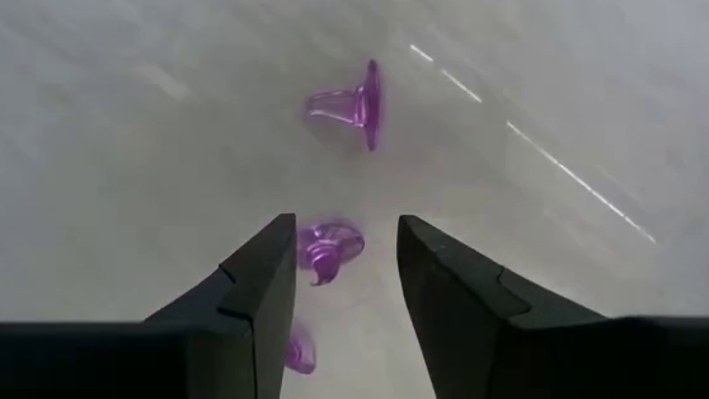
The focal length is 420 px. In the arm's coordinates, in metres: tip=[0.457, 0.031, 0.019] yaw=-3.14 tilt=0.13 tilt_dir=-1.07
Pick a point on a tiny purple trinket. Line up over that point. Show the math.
Tiny purple trinket: at (329, 248)
Going straight down, the gripper lands at: (357, 214)
Offset right in the picture ≈ -0.009 m
Offset up in the picture ≈ -0.011 m
Picture right, in the arm's axes = (cos(yaw), sin(yaw)) = (cos(-3.14), sin(-3.14)) = (-1.000, -0.002)
Picture up, in the arm's axes = (-sin(yaw), cos(yaw)) = (0.002, -1.000)
Move = offset right * picture right + offset up * picture up = -0.009 * (-1.000, -0.002) + (-0.011) * (0.002, -1.000) = (0.009, 0.011) m
Goal = tip + move = (0.457, 0.031) + (0.009, 0.011) = (0.466, 0.042) m
Distance to move = sqrt(0.009^2 + 0.011^2) = 0.014 m
Already lined up (within 0.02 m)? 0.014 < 0.02, so yes
